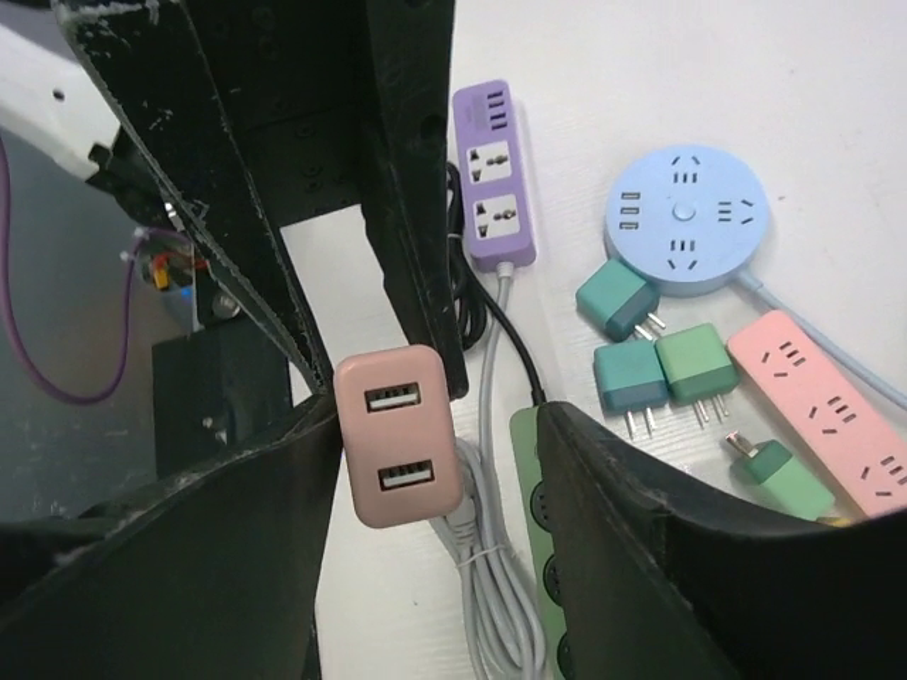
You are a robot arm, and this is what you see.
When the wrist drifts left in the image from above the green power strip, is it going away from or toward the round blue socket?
away from
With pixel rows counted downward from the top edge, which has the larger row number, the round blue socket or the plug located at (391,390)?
the plug
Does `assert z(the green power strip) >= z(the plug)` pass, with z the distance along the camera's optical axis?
yes
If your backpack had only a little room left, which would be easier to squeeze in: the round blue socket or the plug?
the plug
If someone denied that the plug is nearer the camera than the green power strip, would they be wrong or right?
wrong
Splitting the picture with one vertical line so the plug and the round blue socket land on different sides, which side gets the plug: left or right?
left
